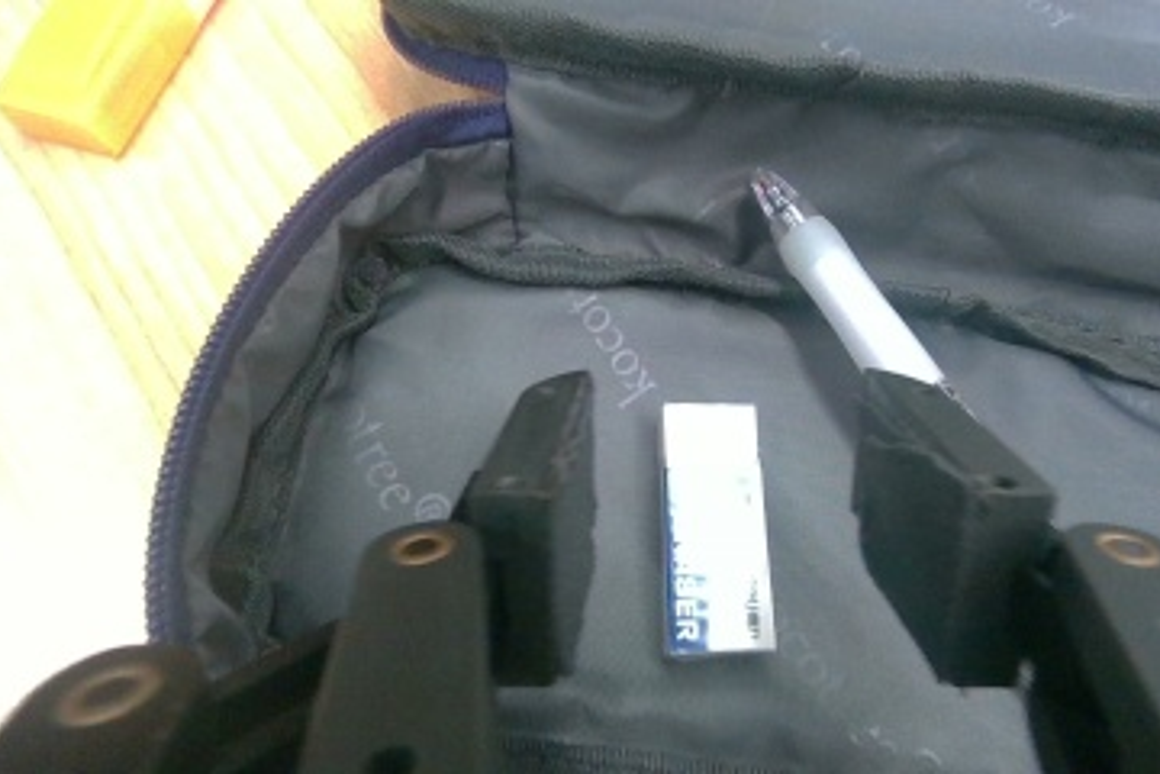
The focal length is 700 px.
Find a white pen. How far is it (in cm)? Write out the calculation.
Pixel: (845, 291)
Edges: (817, 302), (861, 269)
Size in pixels = sqrt((861 - 817)^2 + (302 - 269)^2) = 55 px
Real size ≈ 1.0 cm
Depth = focal length * real size / size in pixels = 700 * 1.0 / 55 = 12.7 cm
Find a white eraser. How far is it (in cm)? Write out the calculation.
Pixel: (716, 527)
Edges: (713, 403), (720, 651)
Size in pixels = sqrt((720 - 713)^2 + (651 - 403)^2) = 248 px
Real size ≈ 4.2 cm
Depth = focal length * real size / size in pixels = 700 * 4.2 / 248 = 11.9 cm
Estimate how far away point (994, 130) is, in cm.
13.0
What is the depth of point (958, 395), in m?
0.140
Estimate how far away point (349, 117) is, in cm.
16.3
